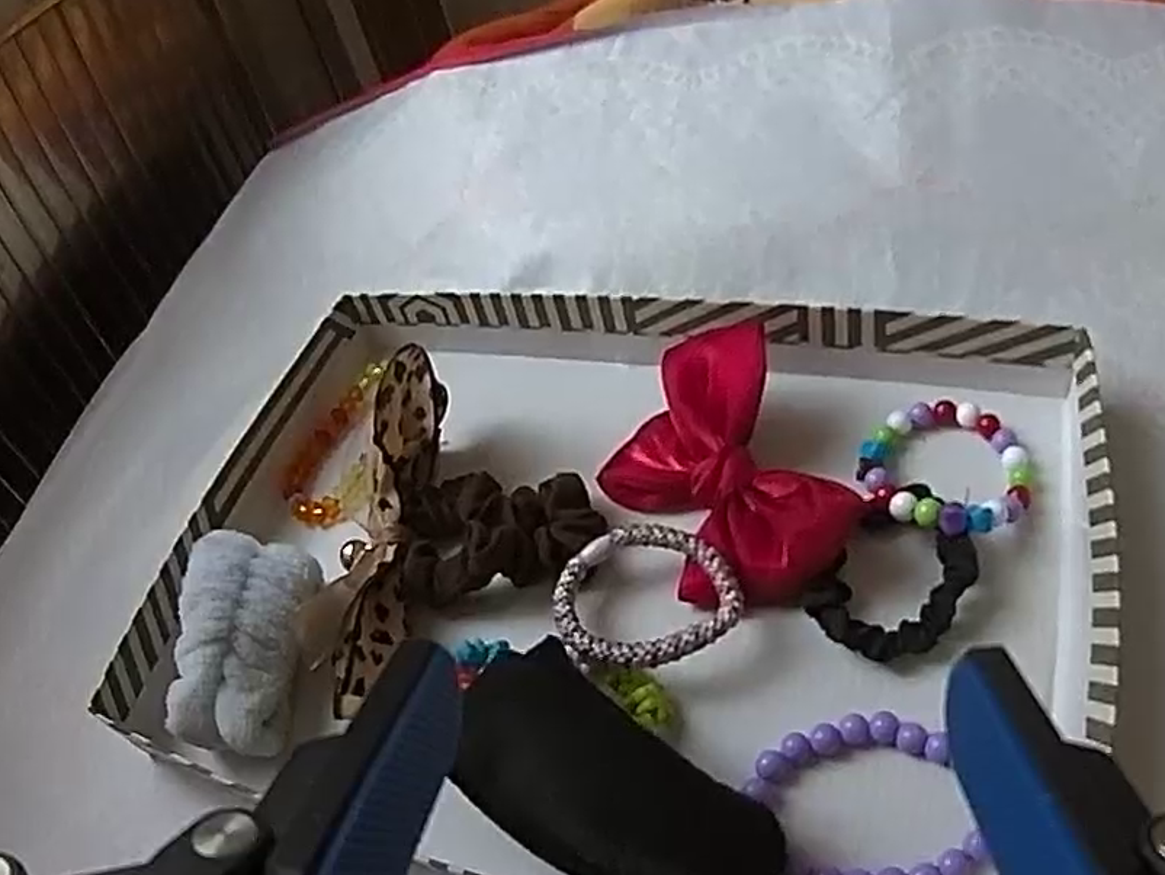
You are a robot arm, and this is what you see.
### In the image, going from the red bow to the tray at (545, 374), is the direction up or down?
Up.

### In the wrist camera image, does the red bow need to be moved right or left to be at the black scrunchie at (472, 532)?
Left.

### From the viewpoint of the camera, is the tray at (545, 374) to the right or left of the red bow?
Left.

